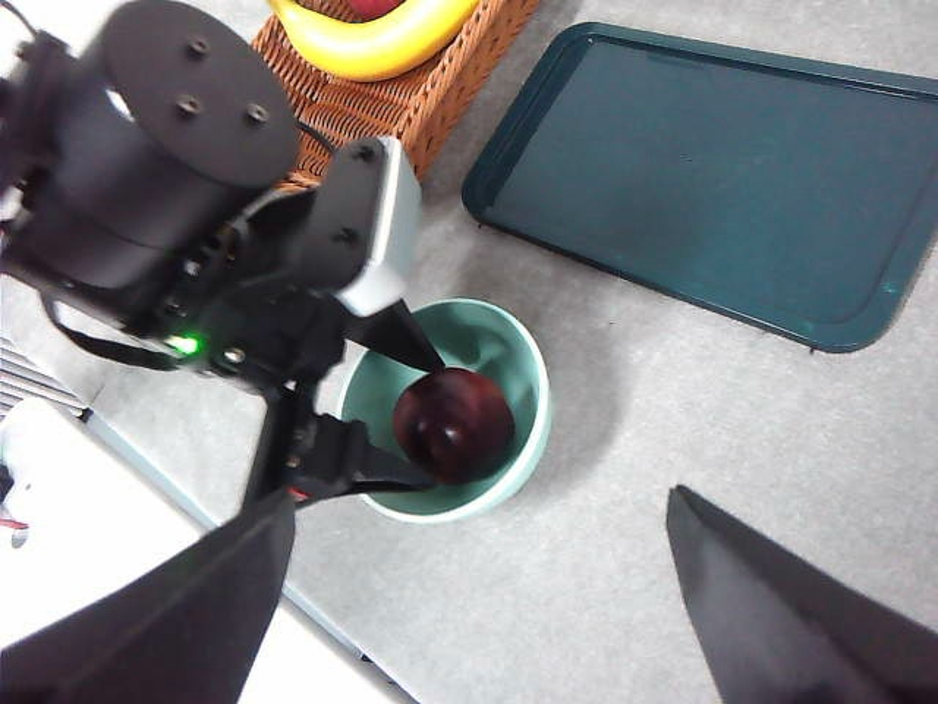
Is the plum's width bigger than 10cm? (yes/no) No
